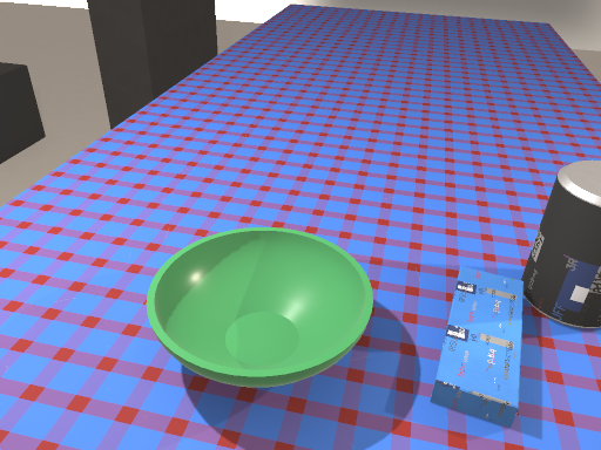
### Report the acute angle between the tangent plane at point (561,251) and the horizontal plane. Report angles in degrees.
90

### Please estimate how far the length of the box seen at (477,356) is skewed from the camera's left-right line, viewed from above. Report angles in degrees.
68

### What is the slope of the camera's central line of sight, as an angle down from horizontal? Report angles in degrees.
33

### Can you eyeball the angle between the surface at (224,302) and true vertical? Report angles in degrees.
56

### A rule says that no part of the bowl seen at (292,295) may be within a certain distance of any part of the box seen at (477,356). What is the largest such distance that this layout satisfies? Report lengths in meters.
0.054

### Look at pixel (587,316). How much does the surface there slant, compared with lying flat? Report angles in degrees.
90

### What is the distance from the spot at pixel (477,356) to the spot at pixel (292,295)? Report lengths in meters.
0.139

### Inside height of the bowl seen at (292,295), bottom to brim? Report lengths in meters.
0.046

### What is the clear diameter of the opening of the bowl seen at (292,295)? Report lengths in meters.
0.140

